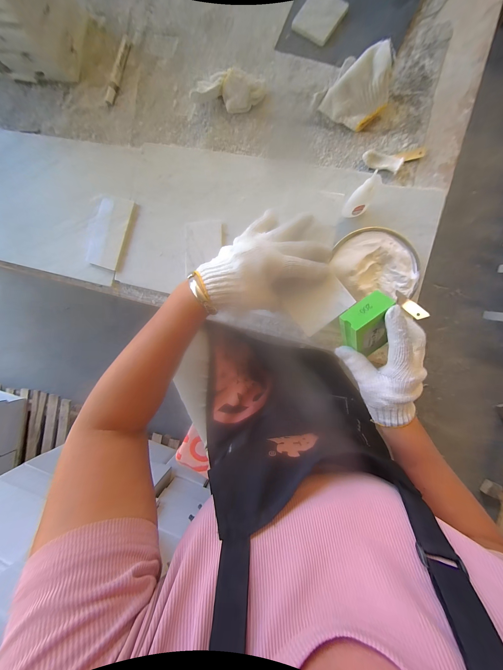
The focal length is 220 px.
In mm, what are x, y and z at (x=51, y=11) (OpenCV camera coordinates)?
(-392, -633, 424)

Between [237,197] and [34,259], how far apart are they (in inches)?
19.11

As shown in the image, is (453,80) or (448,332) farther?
(448,332)

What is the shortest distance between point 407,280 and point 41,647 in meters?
0.526

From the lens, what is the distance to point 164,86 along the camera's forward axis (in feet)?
1.533

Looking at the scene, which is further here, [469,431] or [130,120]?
[469,431]

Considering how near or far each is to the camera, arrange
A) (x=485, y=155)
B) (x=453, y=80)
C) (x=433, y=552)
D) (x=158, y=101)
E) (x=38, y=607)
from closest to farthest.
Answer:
(x=38, y=607) → (x=433, y=552) → (x=453, y=80) → (x=158, y=101) → (x=485, y=155)

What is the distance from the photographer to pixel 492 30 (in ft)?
1.237

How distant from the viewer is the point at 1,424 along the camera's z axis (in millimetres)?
1195

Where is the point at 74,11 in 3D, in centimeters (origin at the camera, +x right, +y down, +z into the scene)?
(-36.9, -67.6, 45.1)

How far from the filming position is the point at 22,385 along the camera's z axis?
1.353m

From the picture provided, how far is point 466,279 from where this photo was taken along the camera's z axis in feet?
3.666

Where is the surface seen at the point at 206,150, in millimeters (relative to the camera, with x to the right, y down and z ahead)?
(-95, -389, 455)

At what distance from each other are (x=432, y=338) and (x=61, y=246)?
169.9 cm

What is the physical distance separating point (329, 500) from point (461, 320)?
1.415 metres

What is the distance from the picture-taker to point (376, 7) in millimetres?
402

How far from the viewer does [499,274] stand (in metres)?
1.016

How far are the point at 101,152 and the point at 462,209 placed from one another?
1.557 m

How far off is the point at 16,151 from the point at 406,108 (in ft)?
2.730

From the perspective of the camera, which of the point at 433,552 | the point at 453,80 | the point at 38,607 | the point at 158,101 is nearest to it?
the point at 38,607

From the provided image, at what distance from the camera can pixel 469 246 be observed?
109.0 cm

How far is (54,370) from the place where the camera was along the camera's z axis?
4.769ft

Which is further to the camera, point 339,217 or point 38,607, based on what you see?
point 339,217
